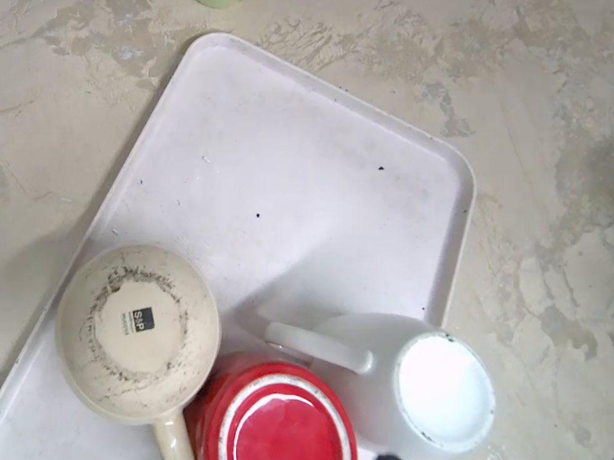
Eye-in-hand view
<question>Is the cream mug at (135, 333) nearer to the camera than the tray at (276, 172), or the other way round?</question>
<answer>cream mug</answer>
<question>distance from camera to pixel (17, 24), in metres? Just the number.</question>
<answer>0.307</answer>
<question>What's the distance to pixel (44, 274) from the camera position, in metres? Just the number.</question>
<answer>0.275</answer>
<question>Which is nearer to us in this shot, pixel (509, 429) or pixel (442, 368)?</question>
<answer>pixel (442, 368)</answer>
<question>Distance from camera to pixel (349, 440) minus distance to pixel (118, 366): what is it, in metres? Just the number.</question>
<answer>0.042</answer>
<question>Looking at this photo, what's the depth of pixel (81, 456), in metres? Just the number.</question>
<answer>0.260</answer>
